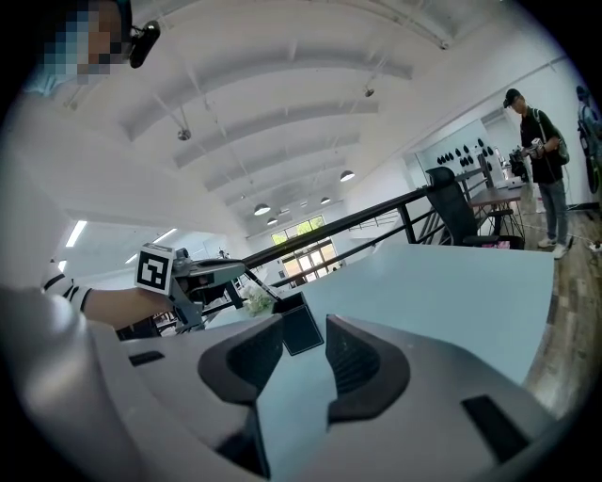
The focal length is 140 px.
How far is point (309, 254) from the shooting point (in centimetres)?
776.8

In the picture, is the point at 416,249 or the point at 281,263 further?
the point at 281,263

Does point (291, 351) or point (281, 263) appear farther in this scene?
point (281, 263)

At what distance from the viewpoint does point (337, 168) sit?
581.6 centimetres

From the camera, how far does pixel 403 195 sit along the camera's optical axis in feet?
3.219

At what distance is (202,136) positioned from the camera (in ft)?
7.332

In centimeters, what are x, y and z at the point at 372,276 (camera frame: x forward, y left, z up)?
(57.4, -30.1, -14.6)

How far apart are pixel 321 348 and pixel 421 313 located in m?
0.257

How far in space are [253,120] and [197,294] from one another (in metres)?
3.733

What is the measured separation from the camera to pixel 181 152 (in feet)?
7.459

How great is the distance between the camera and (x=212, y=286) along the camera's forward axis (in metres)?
0.222

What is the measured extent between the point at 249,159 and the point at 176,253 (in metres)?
4.460

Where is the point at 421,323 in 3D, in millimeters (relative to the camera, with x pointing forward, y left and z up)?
(231, -260, -176)

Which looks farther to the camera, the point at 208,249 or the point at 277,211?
the point at 277,211

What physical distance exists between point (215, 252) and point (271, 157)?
12.926ft

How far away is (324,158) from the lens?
4970 millimetres

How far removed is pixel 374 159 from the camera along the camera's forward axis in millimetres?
4400

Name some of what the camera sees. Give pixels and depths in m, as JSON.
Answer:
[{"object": "pen holder", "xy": [298, 326], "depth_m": 0.294}]
